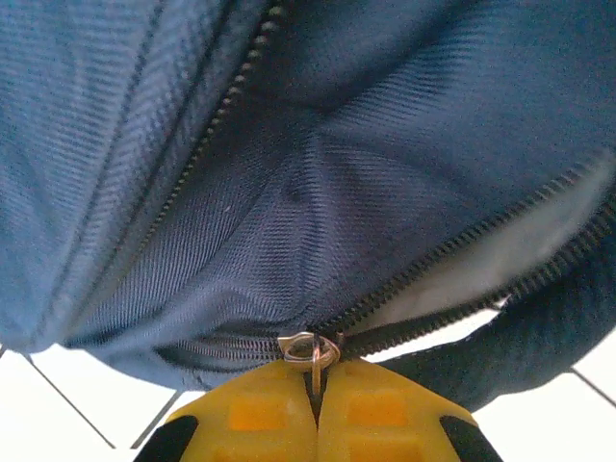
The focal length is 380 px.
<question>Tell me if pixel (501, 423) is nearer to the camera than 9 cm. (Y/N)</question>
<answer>N</answer>
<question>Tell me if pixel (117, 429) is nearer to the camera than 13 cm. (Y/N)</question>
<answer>N</answer>
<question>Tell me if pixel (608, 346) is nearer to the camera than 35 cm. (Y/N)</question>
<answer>Y</answer>
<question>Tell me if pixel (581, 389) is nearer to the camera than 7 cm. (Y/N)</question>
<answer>N</answer>
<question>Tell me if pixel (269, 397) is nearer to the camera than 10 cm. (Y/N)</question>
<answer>Y</answer>
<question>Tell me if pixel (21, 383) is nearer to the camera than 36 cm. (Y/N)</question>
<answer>Y</answer>
